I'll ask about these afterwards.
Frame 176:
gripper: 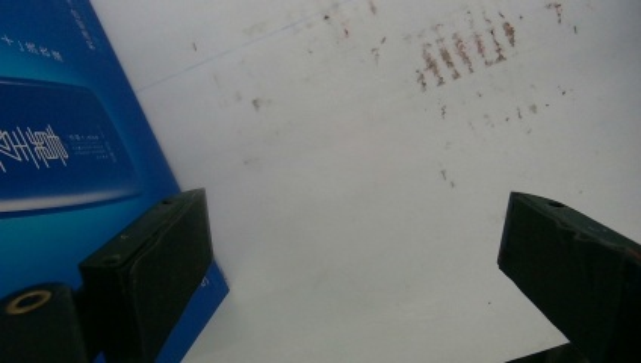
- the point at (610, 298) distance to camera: 2.4 inches.
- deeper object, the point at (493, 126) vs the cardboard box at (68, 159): The point at (493, 126).
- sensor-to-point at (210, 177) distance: 9.6 inches.
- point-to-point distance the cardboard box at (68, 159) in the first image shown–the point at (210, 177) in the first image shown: 3.9 inches.
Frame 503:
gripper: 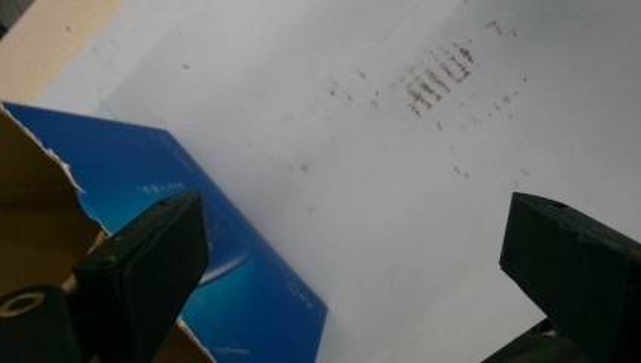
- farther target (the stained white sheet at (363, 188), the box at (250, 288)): The stained white sheet.
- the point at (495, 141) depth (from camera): 11.7 inches.
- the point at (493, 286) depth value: 12.2 inches.
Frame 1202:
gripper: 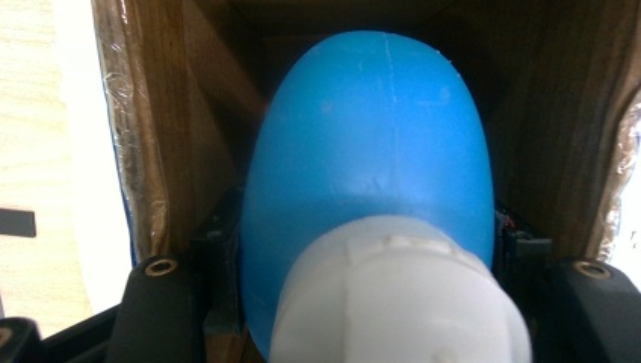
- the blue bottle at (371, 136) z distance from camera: 2.8 inches.
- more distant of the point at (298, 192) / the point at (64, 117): The point at (64, 117).
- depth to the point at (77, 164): 9.2 inches.
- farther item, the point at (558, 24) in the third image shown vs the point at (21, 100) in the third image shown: The point at (21, 100) in the third image shown.
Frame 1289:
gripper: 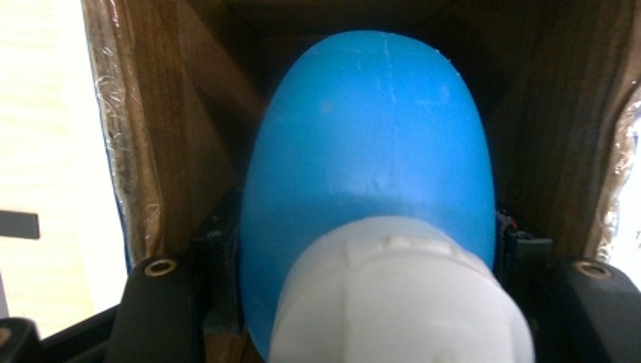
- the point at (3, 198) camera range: 9.9 inches.
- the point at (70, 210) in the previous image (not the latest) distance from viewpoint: 9.9 inches.
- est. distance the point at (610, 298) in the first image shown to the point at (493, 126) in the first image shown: 7.6 inches.
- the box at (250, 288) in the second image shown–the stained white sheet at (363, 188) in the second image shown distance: 5.5 inches.
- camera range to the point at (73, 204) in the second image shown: 11.7 inches.
